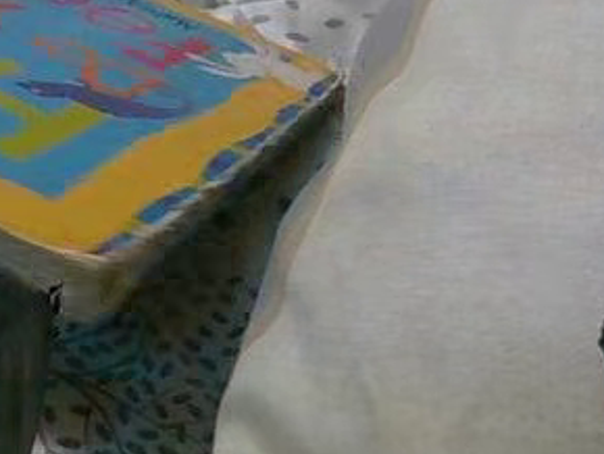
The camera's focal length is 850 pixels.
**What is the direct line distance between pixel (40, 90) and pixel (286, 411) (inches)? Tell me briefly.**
4 inches or so.

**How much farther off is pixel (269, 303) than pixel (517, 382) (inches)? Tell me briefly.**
By about 2 inches.

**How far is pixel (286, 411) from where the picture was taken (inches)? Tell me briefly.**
Looks like 6 inches.

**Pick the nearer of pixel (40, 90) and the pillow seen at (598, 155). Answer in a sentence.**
That's the pillow seen at (598, 155).

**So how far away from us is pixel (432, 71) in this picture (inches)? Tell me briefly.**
Estimated at 6 inches.

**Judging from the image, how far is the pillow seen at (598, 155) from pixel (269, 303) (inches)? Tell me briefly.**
Looks like 3 inches.

